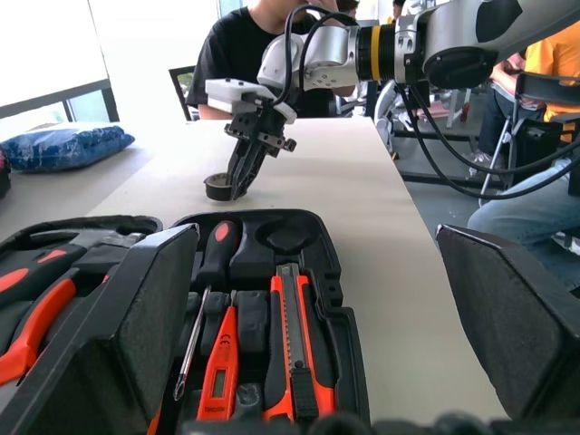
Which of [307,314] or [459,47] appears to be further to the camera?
[459,47]

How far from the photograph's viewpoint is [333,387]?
0.18 meters

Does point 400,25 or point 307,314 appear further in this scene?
point 400,25

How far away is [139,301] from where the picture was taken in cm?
6.5

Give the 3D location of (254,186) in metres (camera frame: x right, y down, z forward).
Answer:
(-0.044, -0.044, 0.467)

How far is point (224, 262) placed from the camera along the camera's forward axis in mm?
281

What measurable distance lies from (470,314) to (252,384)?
0.462ft

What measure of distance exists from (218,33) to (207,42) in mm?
39

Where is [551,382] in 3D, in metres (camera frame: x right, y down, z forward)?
(0.045, 0.028, 0.061)

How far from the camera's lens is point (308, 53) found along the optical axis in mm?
359

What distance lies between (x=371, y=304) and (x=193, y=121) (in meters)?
0.68

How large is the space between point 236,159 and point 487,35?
0.26 metres

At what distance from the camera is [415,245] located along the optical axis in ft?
1.09

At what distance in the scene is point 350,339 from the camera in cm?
20.6

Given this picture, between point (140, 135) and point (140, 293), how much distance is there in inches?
29.07

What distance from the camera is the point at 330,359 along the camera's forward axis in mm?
201

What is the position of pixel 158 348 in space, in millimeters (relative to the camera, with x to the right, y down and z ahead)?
(-27, 26, 73)

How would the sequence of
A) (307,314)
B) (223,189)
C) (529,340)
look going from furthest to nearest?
1. (223,189)
2. (307,314)
3. (529,340)

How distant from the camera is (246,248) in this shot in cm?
29.6

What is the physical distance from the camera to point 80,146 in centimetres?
54.2

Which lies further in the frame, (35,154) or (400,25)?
(35,154)

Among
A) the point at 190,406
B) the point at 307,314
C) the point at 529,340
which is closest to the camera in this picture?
the point at 529,340

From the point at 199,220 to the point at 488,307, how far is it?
29.4 centimetres
